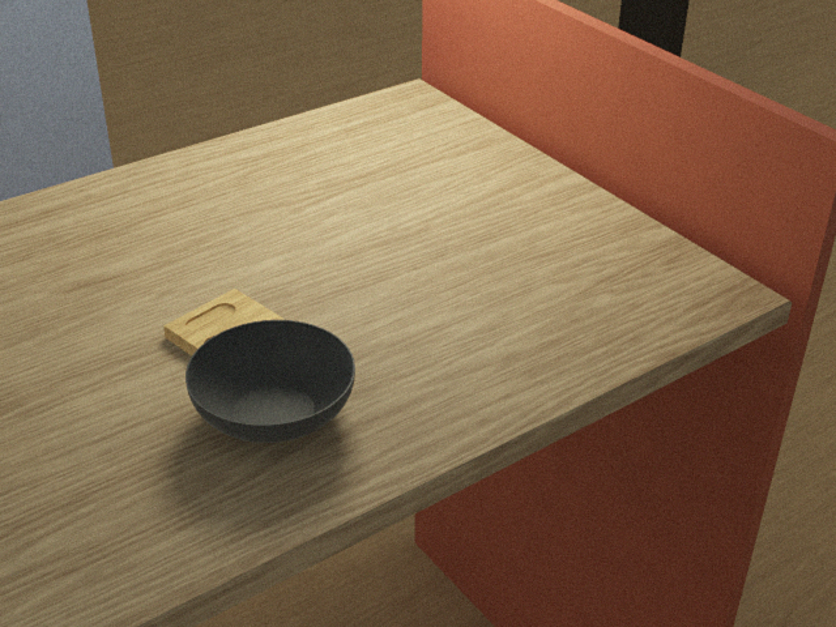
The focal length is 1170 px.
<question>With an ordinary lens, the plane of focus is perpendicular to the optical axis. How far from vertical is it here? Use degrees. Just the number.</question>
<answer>36</answer>
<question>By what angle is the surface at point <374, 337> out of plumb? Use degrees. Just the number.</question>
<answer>90</answer>
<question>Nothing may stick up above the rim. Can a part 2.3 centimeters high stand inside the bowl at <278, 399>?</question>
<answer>yes</answer>
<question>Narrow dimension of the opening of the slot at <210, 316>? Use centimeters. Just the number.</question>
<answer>2.3</answer>
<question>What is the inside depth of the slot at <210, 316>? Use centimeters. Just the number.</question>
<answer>0.4</answer>
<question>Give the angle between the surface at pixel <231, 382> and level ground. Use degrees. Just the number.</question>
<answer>35</answer>
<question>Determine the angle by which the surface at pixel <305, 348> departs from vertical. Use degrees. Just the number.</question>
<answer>33</answer>
